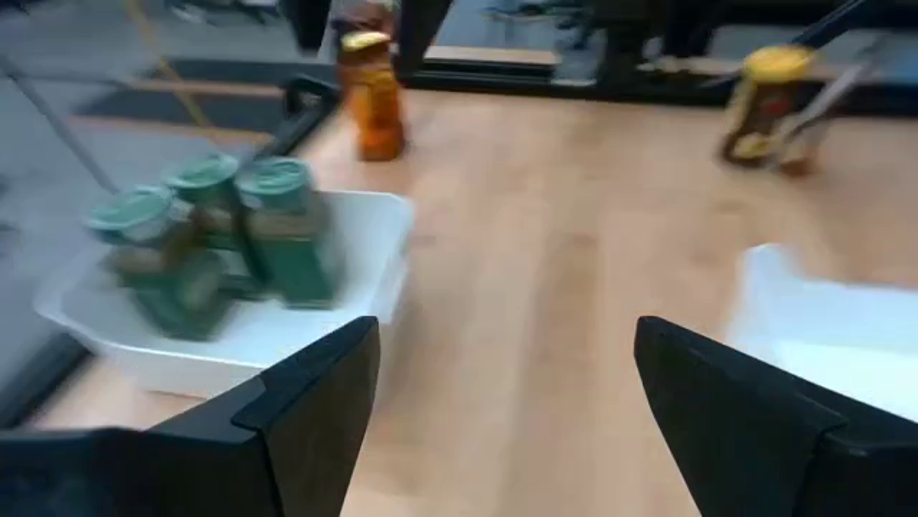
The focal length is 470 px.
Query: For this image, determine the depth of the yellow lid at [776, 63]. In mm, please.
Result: Maybe 417mm.
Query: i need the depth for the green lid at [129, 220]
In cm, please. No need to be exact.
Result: 27cm from the camera.
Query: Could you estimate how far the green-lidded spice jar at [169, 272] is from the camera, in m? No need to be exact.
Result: Maybe 0.30m.
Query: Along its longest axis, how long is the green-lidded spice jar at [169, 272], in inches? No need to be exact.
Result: Probably 4in.
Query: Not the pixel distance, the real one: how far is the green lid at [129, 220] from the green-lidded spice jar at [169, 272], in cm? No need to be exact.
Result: Estimated: 4cm.
